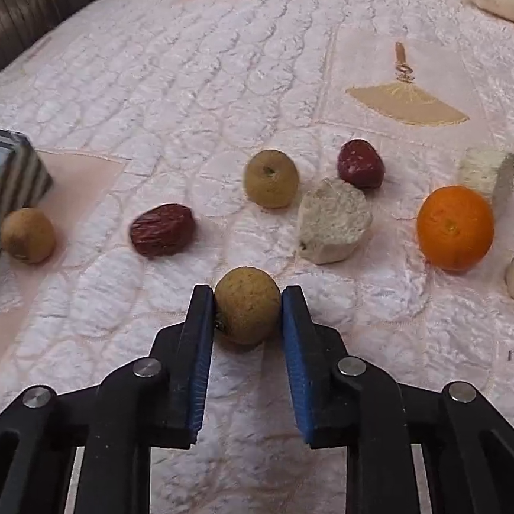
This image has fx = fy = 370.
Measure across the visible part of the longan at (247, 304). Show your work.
Actual size: about 2.8 cm
Opposite edges: (246, 266), (249, 349)
Size in the image = sqrt((249 - 246)^2 + (349 - 266)^2) = 83 px
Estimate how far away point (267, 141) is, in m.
0.188
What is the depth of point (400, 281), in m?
0.128
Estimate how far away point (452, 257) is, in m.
0.115
